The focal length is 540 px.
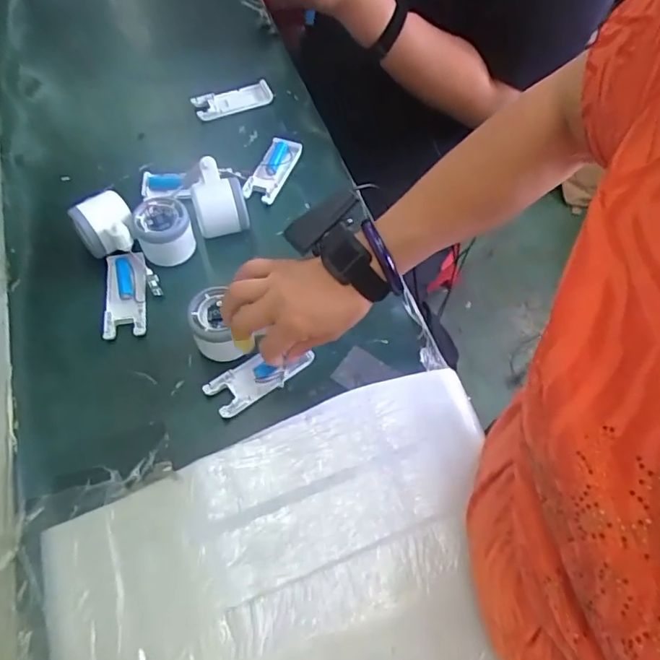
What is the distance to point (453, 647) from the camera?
39.3 cm

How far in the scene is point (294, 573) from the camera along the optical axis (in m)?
0.423

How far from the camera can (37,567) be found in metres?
0.427

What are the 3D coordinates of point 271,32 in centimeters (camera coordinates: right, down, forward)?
(-8.7, -44.3, 79.8)

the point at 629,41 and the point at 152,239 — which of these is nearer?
the point at 629,41

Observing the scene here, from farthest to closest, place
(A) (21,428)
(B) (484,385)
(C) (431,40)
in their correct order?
(B) (484,385)
(C) (431,40)
(A) (21,428)

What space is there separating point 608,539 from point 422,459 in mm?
272

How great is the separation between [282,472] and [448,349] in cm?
58.1

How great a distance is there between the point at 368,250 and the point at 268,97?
396 mm

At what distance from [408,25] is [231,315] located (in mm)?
516

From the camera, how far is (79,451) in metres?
0.486

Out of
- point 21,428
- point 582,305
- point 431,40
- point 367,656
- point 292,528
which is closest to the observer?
point 582,305

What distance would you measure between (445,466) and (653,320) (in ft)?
0.975

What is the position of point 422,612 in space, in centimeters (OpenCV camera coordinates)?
(7.0, 21.4, 40.6)

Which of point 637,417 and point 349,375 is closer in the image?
point 637,417

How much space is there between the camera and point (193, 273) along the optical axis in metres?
0.594

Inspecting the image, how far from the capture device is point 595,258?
23.2cm

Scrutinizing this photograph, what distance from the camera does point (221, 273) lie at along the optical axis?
1.997 feet

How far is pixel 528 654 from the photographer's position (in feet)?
1.033

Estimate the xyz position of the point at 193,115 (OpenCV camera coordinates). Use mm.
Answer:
(-180, -283, 706)

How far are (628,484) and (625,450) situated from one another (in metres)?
0.013

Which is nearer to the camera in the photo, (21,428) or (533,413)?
(533,413)

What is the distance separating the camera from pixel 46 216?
63.2 cm
